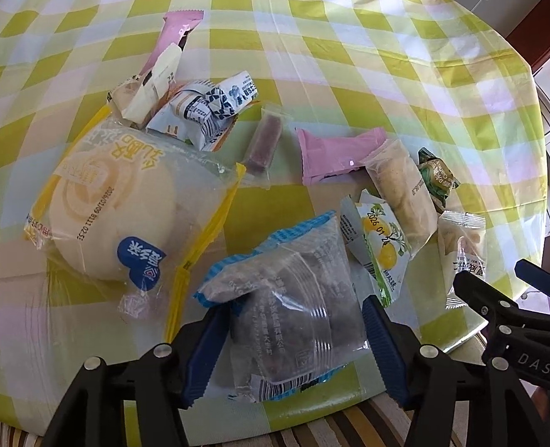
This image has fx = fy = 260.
Guess how far point <403, 387> is from the lens. Use cm.
Answer:
approximately 5.7 cm
Estimate the distance between the camera and point <446, 140>. Use cm.
Answer:
approximately 24.9 cm
Distance from point <261, 206> to point <403, 387> in cm?
Answer:
approximately 12.0 cm
